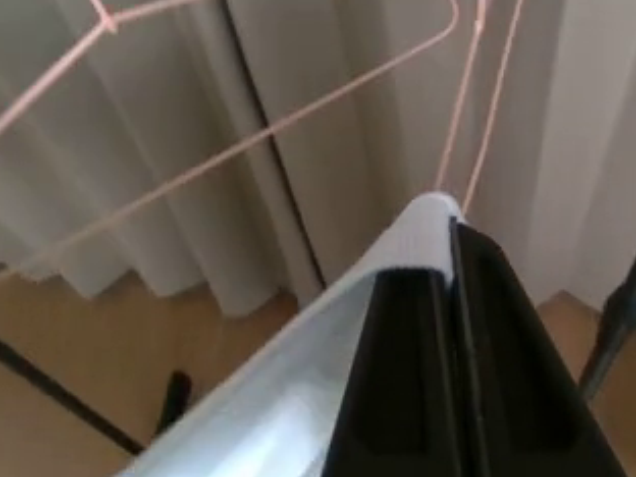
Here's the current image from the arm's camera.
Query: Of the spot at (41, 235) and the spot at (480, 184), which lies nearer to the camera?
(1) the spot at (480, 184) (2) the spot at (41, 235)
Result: 1
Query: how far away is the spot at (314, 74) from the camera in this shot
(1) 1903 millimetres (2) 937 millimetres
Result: 2
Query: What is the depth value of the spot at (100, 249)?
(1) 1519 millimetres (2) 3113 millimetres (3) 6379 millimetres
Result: 1
